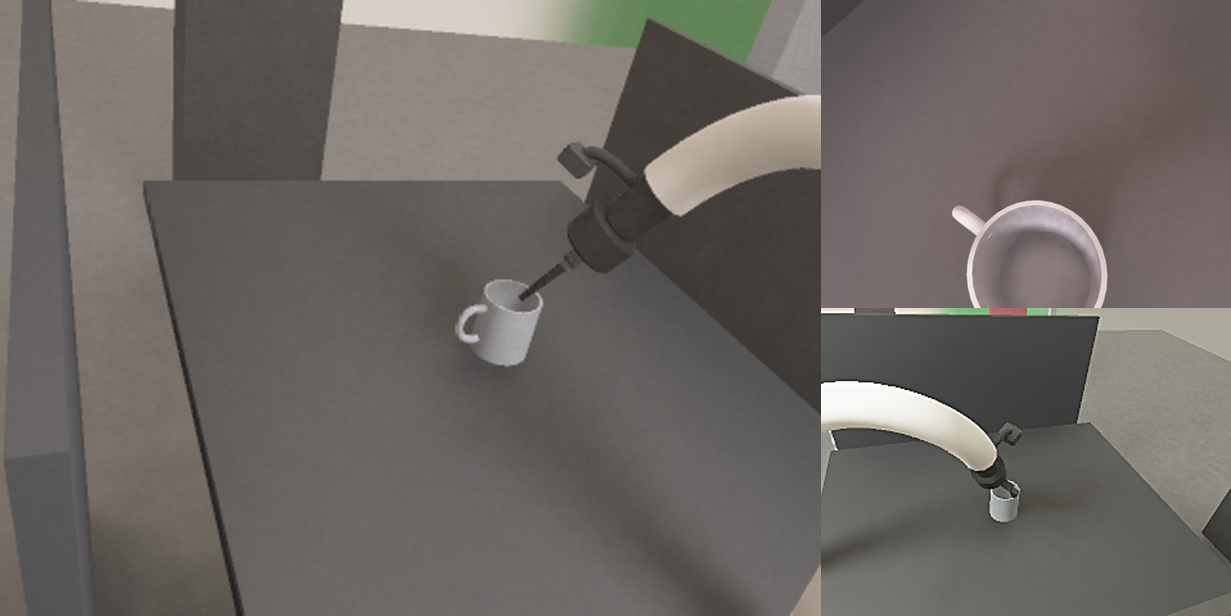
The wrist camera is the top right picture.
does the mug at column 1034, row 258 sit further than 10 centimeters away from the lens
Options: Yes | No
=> Yes
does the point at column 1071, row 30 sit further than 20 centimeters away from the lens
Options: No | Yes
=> Yes
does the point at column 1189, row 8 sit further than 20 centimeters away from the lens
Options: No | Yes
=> Yes
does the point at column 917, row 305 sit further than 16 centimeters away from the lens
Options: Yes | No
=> Yes
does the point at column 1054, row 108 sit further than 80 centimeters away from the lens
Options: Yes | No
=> No
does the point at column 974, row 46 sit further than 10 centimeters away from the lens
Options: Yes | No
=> Yes
